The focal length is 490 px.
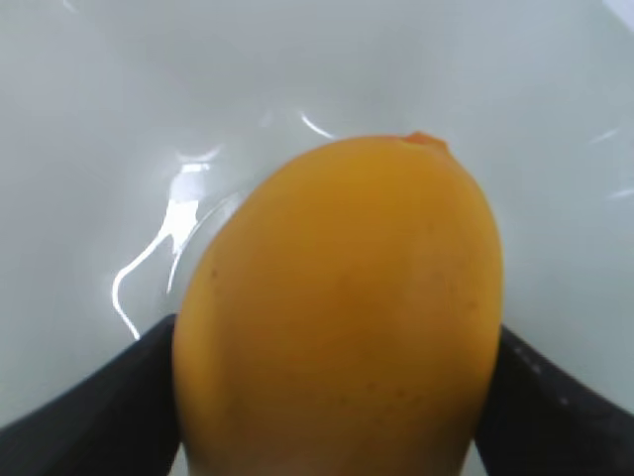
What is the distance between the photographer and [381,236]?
8.2 centimetres

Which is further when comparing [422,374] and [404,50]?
[404,50]

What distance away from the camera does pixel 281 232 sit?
0.277ft

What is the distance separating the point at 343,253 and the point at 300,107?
0.088 meters

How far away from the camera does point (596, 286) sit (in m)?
0.173

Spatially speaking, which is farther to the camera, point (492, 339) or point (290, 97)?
point (290, 97)

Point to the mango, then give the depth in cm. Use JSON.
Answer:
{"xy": [343, 307], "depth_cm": 7.9}

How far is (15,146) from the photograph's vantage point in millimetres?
117

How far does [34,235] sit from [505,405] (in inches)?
4.74

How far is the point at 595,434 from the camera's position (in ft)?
0.231

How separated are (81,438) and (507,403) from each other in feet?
0.245

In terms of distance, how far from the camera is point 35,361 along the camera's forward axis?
5.36 inches

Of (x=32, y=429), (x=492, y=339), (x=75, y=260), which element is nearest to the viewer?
(x=32, y=429)

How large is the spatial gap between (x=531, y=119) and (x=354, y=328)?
12.3 cm

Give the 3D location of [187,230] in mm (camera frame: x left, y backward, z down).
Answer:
(43, -163, 3)

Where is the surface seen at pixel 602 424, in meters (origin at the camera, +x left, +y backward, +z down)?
(-0.042, -0.073, 0.030)

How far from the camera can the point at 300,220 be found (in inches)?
3.32

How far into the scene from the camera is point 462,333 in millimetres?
84
